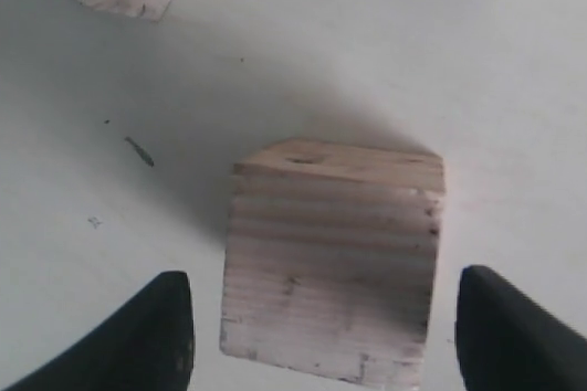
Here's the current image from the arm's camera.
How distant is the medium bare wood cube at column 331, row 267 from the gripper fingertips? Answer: approx. 1.1 centimeters
